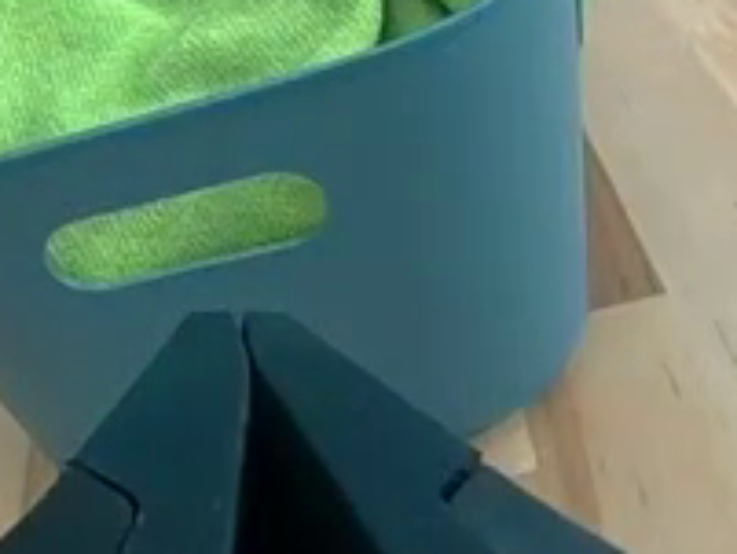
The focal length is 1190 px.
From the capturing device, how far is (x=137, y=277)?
24.9 centimetres

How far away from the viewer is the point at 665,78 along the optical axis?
0.415 metres

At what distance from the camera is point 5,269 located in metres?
0.245

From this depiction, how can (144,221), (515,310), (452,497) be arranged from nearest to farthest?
1. (452,497)
2. (144,221)
3. (515,310)

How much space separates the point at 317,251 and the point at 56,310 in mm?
58

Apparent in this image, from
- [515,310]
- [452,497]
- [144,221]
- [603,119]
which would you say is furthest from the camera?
[603,119]

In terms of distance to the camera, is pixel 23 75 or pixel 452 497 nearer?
pixel 452 497

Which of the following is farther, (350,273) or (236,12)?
(236,12)

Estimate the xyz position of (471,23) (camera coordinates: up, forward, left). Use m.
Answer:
(0.049, 0.232, -0.019)

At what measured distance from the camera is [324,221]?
24.6 cm

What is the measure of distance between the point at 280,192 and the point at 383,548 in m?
0.182

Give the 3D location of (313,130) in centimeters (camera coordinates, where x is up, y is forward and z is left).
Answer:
(2.9, 23.2, 1.1)

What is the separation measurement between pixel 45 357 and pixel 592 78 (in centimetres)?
23.7

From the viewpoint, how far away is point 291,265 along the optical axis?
25.1cm

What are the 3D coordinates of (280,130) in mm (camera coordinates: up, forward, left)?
(29, 231, 17)

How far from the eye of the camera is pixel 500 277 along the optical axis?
0.273 m

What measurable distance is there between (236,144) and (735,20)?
0.258 metres

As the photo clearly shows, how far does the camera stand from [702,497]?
0.283 metres

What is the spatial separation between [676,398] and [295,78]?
13.5 cm

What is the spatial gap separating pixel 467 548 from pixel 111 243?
0.622 ft

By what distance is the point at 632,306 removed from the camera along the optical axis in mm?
335

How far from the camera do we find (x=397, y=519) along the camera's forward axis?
7.1 cm
